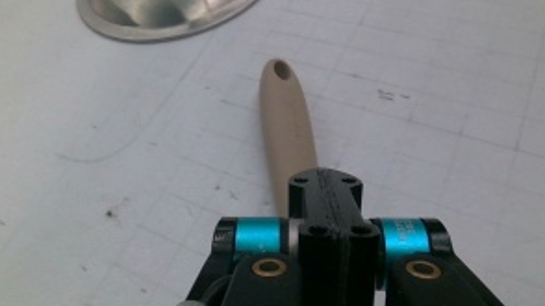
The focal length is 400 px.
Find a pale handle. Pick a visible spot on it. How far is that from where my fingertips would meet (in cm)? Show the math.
Where the fingertips would meet: pixel (318, 207), depth ≈ 11.2 cm
Pale handle: pixel (291, 153), depth ≈ 17.4 cm
Forward = object depth - fingertip depth = 17.4 - 11.2 = 6.2 cm
Right of the fingertips ≈ -0.6 cm
Down from the fingertips ≈ -2.0 cm
Distance = √(forward² + right² + down²) = √(6.2² + (-0.6)² + (-2.0)²) = 6.5 cm
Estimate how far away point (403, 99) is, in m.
0.199
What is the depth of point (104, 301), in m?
0.166
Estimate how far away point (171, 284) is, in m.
0.166
